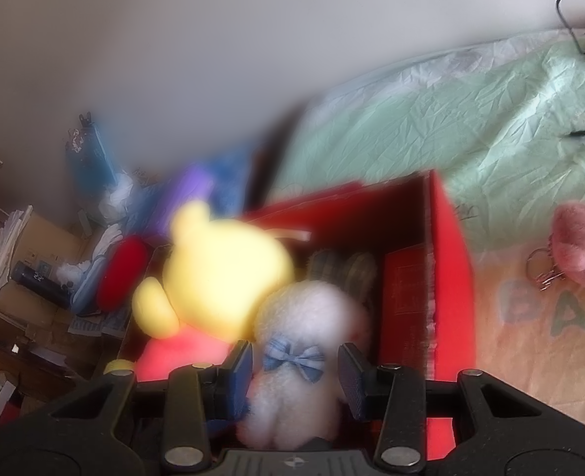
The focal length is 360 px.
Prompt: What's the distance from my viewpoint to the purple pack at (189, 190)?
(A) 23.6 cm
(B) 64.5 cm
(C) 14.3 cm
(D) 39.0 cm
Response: B

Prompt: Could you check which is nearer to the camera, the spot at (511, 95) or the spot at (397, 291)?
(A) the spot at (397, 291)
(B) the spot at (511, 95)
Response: A

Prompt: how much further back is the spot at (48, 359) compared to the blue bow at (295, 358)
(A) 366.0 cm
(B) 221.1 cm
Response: B

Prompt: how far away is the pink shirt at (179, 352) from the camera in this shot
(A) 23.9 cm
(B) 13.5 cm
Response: A

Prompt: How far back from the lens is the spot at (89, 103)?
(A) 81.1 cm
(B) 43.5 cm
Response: A

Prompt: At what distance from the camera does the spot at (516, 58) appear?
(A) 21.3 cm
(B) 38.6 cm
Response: B

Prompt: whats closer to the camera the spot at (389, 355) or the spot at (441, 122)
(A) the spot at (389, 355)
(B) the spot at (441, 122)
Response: A

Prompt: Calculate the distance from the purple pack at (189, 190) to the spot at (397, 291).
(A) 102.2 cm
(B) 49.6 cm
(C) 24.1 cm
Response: B

